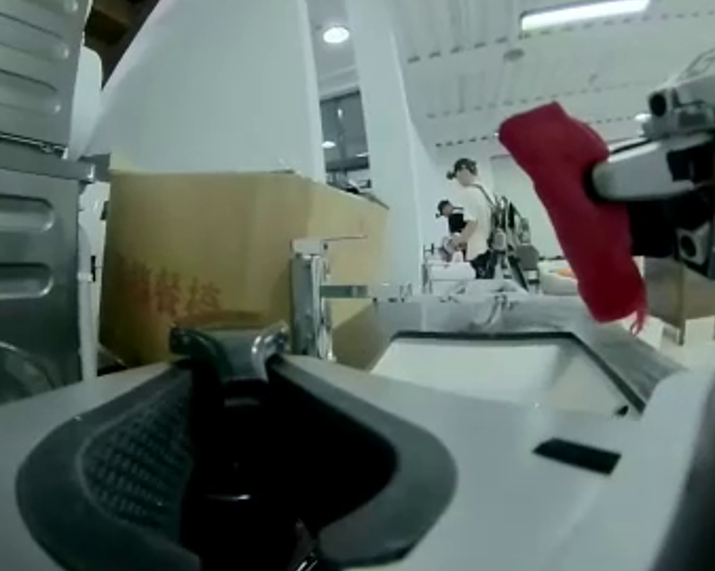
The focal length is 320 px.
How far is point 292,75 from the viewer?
99.9cm

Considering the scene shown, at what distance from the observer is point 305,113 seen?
1012 mm

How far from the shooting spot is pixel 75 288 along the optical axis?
1.132ft

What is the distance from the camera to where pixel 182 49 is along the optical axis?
1112 mm

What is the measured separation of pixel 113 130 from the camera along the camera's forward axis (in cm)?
132.8

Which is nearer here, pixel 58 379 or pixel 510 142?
pixel 510 142

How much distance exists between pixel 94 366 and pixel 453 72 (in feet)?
13.60

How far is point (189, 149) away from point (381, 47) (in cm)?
135.8

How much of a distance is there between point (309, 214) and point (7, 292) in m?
0.45

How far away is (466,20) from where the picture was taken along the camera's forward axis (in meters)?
2.39

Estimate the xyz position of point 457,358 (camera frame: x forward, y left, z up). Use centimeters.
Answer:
(55.5, -16.3, -11.8)

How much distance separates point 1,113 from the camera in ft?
0.61

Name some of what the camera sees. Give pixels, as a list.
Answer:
- dark brown soap dispenser (240, 512)

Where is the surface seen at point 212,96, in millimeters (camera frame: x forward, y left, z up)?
(1104, 577, 812)

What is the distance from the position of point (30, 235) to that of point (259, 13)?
130.3 cm

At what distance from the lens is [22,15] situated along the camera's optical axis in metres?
0.16

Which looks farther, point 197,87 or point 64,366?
point 197,87

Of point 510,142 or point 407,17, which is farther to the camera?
point 407,17
